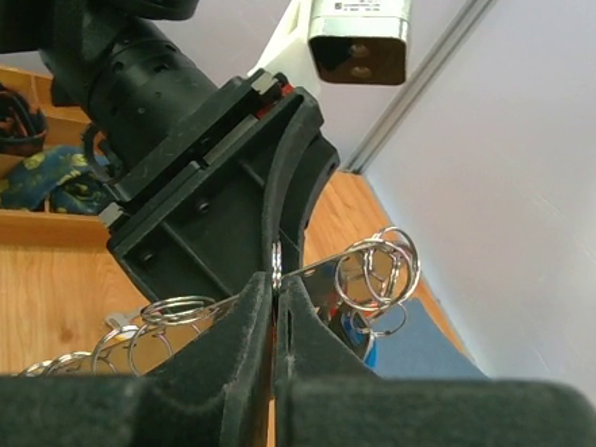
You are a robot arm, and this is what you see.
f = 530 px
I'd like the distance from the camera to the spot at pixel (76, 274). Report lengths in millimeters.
571 mm
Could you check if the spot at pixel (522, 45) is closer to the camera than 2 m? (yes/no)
Yes
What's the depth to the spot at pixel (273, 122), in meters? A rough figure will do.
0.20 m
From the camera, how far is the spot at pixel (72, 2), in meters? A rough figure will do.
0.23 m
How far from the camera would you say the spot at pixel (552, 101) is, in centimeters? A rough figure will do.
78 cm
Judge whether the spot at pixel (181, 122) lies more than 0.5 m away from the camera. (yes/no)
No
